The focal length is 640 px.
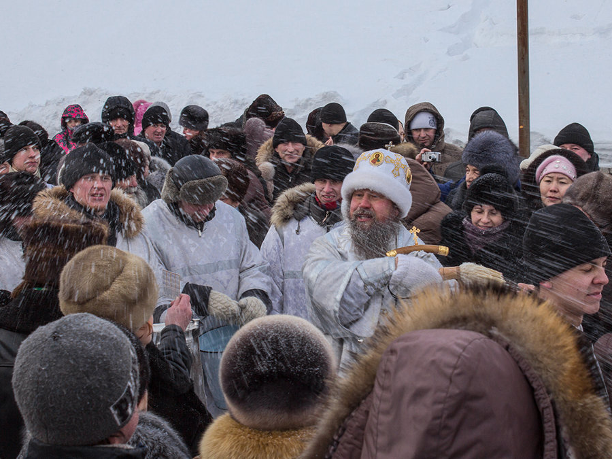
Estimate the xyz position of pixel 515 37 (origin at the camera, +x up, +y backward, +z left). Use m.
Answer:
(2.66, -8.73, -2.90)

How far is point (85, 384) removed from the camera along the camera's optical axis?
1.82 meters

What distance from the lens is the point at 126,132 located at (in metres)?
7.19

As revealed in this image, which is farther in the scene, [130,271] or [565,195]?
[565,195]

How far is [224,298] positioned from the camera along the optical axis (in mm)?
3997

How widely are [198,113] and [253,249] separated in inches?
162

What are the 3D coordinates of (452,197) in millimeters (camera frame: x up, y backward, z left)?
(277, -5467, -1268)

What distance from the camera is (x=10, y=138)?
20.3ft

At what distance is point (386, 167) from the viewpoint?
3.59m

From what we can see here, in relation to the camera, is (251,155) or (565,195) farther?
(251,155)

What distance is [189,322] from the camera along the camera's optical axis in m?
3.45

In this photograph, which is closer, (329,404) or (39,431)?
(329,404)

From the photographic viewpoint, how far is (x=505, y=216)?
14.7ft

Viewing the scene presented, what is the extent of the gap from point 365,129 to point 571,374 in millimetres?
4730

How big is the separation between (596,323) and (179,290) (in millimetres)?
2512

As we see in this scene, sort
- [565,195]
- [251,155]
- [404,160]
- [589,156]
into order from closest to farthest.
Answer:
1. [404,160]
2. [565,195]
3. [589,156]
4. [251,155]

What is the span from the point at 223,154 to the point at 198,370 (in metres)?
3.31

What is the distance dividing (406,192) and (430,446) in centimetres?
270

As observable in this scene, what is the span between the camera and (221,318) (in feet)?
13.0

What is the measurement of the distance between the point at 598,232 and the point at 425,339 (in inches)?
76.7

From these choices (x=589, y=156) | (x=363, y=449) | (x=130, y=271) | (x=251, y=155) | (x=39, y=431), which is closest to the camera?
(x=363, y=449)

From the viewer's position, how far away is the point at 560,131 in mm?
5797

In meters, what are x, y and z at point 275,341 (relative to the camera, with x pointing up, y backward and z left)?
(-0.35, -2.03, 0.10)
